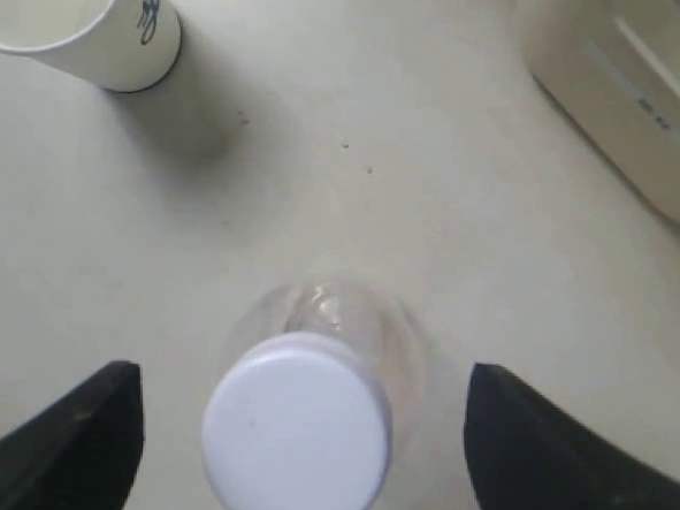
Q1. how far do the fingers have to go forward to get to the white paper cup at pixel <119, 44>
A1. That'd be 13.6 cm.

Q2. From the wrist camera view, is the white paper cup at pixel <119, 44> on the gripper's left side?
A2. Yes

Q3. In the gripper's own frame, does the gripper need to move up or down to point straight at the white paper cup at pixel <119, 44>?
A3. It's up in the gripper's frame.

